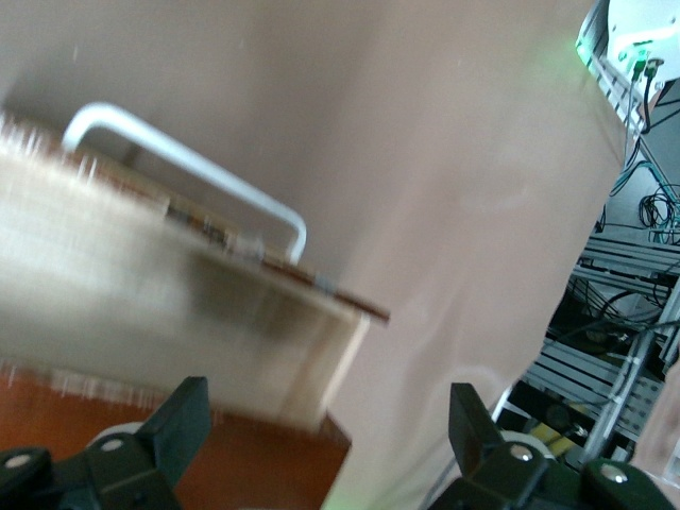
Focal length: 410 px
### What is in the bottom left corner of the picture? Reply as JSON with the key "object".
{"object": "black gripper finger"}

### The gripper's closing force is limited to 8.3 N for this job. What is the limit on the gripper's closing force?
8.3 N

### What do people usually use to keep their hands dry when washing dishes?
Rubber gloves

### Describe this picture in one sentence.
A blurry, tilted view past two black gripper fingers shows a wooden drawer-like box with a pale handle against a beige surface, with metal framing and tangled cables on the right.

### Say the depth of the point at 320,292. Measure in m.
0.32

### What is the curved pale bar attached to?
It is attached to the wooden drawer-like box.

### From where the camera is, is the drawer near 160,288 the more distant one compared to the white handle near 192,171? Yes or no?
no

